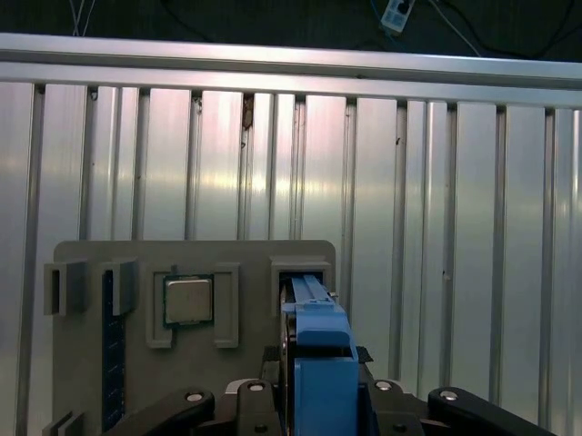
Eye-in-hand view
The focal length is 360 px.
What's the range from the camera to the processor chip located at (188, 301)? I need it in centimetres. around 25.5 centimetres
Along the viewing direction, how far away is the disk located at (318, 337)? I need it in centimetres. around 12.2 centimetres
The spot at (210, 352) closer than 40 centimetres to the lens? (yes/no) yes
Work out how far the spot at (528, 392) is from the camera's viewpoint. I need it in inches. around 10.9 inches
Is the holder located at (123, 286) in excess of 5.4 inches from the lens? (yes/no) yes
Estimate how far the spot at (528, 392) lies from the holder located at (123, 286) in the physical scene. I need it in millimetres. around 315 millimetres
